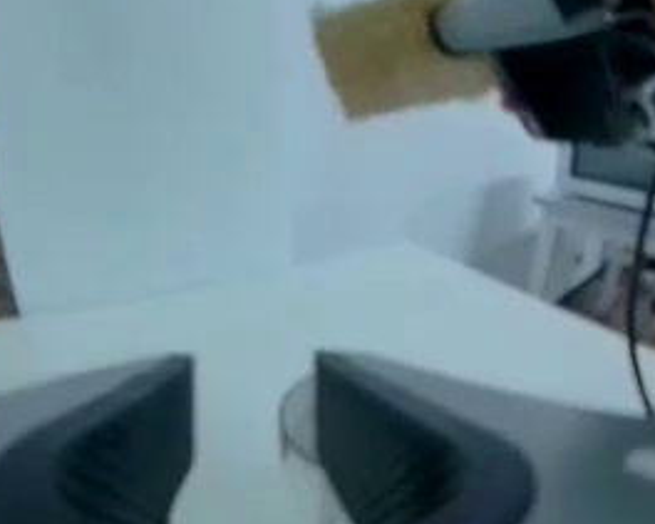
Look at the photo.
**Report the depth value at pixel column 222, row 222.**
About 54 centimeters.

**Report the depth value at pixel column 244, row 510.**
About 26 centimeters.

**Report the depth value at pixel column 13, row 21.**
About 28 centimeters.

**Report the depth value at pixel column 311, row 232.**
About 83 centimeters.

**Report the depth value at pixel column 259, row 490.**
About 28 centimeters.

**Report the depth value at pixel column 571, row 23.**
About 12 centimeters.

